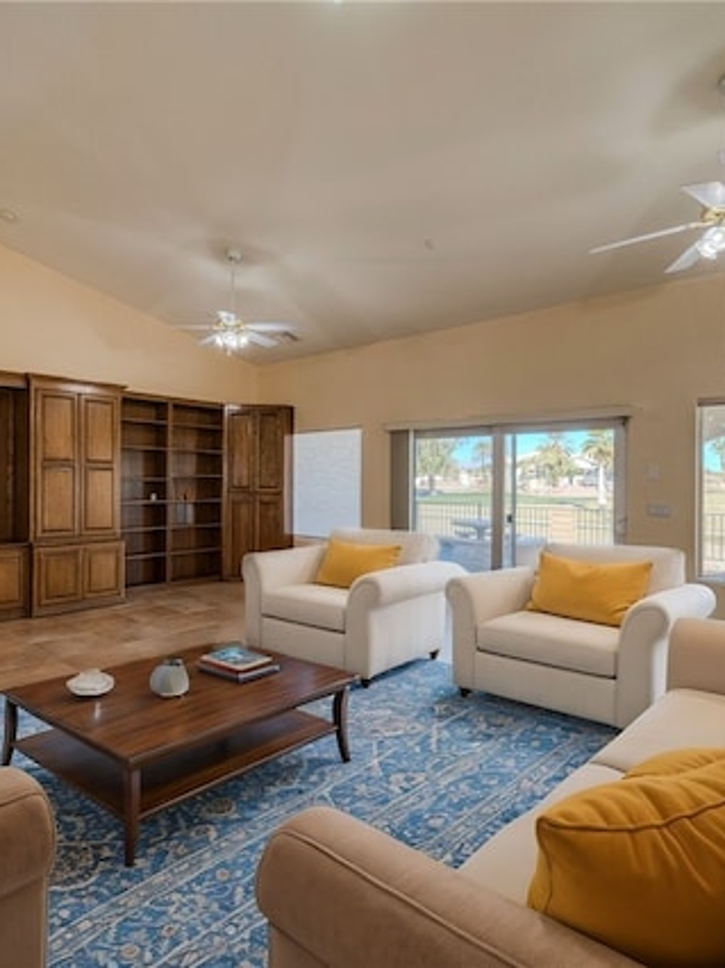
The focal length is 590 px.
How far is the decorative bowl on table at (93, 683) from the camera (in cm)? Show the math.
Opposite edges: (67, 688), (114, 679)
True span ≈ 20.0 cm
Apparent span = √((114 − 67)² + (688 − 679)²) = 48 px
Distance from the camera = focal length × true span / apparent span = 590 × 20.0 / 48 = 245.8 cm
